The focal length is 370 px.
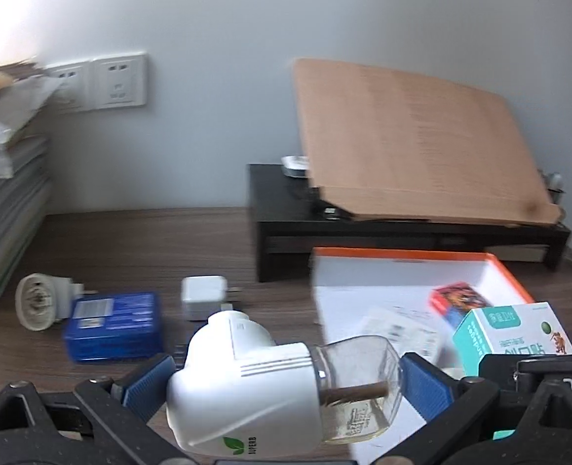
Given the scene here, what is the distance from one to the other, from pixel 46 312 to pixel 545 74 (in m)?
0.876

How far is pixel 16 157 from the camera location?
0.382 m

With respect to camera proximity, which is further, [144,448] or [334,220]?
[334,220]

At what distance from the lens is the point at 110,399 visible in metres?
0.079

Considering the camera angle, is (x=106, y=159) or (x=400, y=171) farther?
(x=106, y=159)

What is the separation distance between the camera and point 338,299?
0.387 metres

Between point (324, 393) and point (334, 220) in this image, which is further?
point (334, 220)

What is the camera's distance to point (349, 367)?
0.126 metres

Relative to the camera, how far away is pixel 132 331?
0.921ft

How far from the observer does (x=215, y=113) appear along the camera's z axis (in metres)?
0.524

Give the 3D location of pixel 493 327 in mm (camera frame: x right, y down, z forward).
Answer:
(116, 50, 177)

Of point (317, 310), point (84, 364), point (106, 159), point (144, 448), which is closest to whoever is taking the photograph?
point (144, 448)

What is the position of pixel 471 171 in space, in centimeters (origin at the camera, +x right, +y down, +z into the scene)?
(25.0, -8.8, 45.1)

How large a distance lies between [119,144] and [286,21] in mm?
310

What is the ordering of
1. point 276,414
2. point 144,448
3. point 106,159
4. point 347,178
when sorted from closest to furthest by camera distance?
point 144,448 < point 276,414 < point 347,178 < point 106,159

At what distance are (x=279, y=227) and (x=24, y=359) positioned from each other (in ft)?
0.956

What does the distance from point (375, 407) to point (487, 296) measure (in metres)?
0.360

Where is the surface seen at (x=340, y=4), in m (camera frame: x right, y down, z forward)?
(0.079, -0.342, 0.470)

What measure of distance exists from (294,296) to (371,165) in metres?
0.178

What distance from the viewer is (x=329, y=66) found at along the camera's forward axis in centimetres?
50.0

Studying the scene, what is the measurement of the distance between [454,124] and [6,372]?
629 millimetres

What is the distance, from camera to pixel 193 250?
460 mm

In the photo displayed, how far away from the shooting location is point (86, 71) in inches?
17.84
